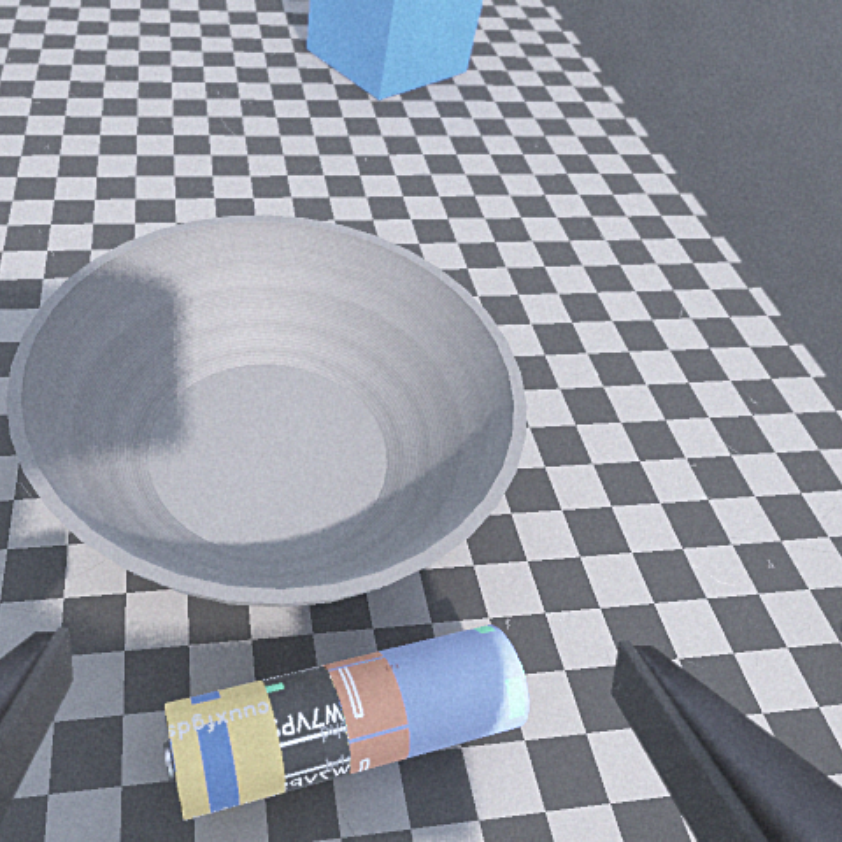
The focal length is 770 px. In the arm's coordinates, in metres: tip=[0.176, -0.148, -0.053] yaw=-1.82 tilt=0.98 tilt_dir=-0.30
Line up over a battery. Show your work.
Battery: pixel (341, 718)
Spot straight below the gripper: (320, 739)
Error right in the image ≈ 0.003 m
Error up in the image ≈ 0.003 m
Image right, in the arm's axes = (cos(yaw), sin(yaw)) = (cos(-1.82), sin(-1.82)) = (-0.247, -0.969)
Image up, in the arm's axes = (-sin(yaw), cos(yaw)) = (0.969, -0.247)
Move = error right × image right + error up × image up = 0.003 × (-0.247, -0.969) + 0.003 × (0.969, -0.247) = (0.002, -0.004) m
Target = tip + move = (0.176, -0.148) + (0.002, -0.004) = (0.178, -0.152) m
Length of the move = √(0.002² + (-0.004)²) = 0.004 m
Lined up already (within 0.02 m)? 0.004 < 0.02, so yes
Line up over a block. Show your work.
Block: pixel (393, 41)
Spot straight below the gripper: (320, 739)
Error right in the image ≈ 0.026 m
Error up in the image ≈ 0.274 m
Image right, in the arm's axes = (cos(yaw), sin(yaw)) = (cos(-1.82), sin(-1.82)) = (-0.247, -0.969)
Image up, in the arm's axes = (-sin(yaw), cos(yaw)) = (0.969, -0.247)
Move = error right × image right + error up × image up = 0.026 × (-0.247, -0.969) + 0.274 × (0.969, -0.247) = (0.259, -0.093) m
Target = tip + move = (0.176, -0.148) + (0.259, -0.093) = (0.435, -0.241) m
Length of the move = √(0.259² + (-0.093)²) = 0.275 m
Lined up already (within 0.02 m)? 0.275 ≥ 0.02, so no
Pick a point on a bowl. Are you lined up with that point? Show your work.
Bowl: pixel (267, 409)
Spot straight below the gripper: (320, 739)
Error right in the image ≈ -0.014 m
Error up in the image ≈ 0.092 m
Image right, in the arm's axes = (cos(yaw), sin(yaw)) = (cos(-1.82), sin(-1.82)) = (-0.247, -0.969)
Image up, in the arm's axes = (-sin(yaw), cos(yaw)) = (0.969, -0.247)
Move = error right × image right + error up × image up = -0.014 × (-0.247, -0.969) + 0.092 × (0.969, -0.247) = (0.093, -0.009) m
Target = tip + move = (0.176, -0.148) + (0.093, -0.009) = (0.269, -0.157) m
Length of the move = √(0.093² + (-0.009)²) = 0.093 m
Lined up (within 0.02 m)? 0.093 ≥ 0.02, so no
